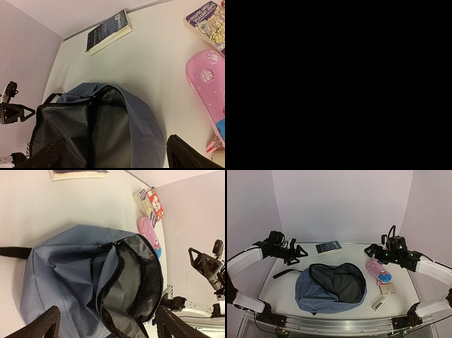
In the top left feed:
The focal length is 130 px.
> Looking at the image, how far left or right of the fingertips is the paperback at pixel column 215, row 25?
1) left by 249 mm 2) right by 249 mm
2
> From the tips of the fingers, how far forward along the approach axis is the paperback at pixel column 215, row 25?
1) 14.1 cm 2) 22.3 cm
2
